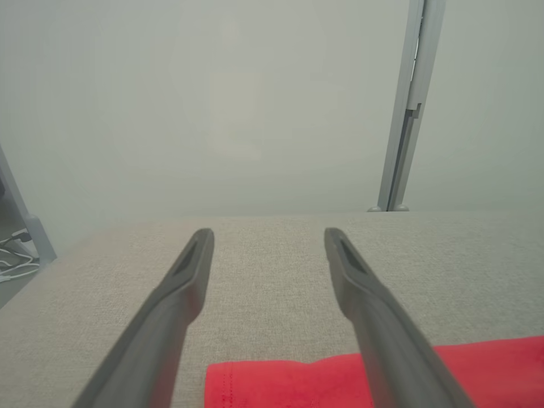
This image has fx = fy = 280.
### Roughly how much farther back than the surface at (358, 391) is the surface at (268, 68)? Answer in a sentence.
How much farther the surface at (268, 68) is than the surface at (358, 391) from the camera: 388 mm.

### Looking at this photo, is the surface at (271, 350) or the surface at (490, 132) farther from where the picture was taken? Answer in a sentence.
Of the surface at (271, 350) and the surface at (490, 132), the more distant from the viewpoint is the surface at (490, 132).

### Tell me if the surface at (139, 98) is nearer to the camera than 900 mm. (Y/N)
Y

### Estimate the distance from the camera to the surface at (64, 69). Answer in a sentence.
The range from the camera to the surface at (64, 69) is 545 mm.

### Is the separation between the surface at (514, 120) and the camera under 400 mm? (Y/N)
N

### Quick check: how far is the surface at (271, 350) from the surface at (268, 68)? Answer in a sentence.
The direct distance between the surface at (271, 350) and the surface at (268, 68) works out to 529 mm.

